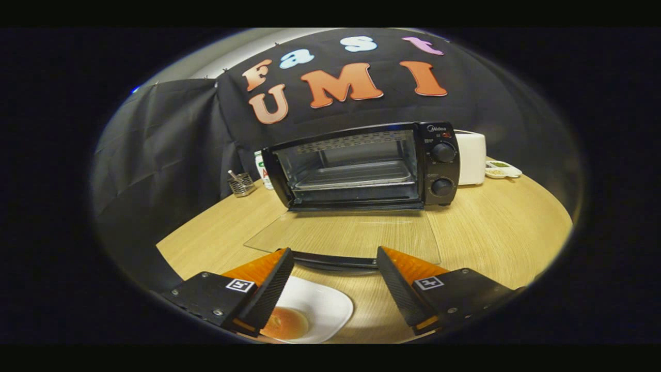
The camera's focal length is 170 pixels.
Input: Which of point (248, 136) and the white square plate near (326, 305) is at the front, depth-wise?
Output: Should be the white square plate near (326, 305).
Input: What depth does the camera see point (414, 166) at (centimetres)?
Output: 27 centimetres or so.
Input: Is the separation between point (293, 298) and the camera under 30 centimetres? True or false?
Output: True.
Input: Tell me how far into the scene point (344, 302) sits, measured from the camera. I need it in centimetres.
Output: Somewhere near 15 centimetres.
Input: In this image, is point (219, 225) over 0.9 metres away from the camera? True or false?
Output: False.
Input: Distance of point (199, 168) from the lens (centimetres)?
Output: Looks like 86 centimetres.
